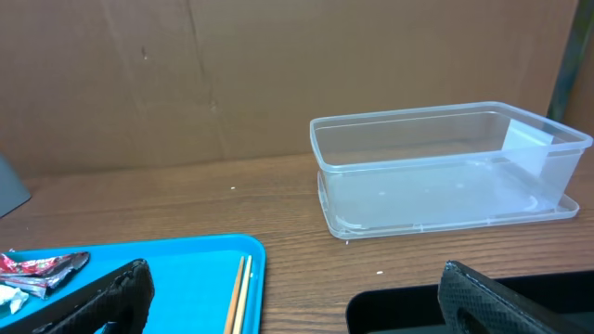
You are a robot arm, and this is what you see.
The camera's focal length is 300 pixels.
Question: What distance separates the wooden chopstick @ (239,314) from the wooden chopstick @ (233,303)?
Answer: Close to 1.6 cm.

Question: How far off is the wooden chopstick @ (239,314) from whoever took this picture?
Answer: Its depth is about 28.7 cm.

